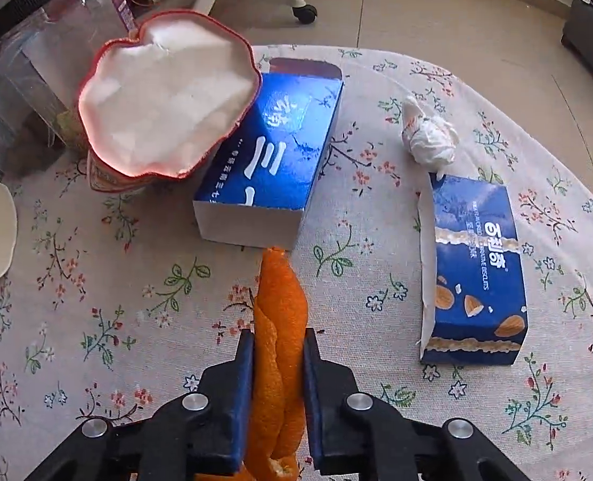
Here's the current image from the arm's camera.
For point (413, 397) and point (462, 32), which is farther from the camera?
Point (462, 32).
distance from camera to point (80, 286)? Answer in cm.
18.2cm.
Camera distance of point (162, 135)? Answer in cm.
13.5cm.
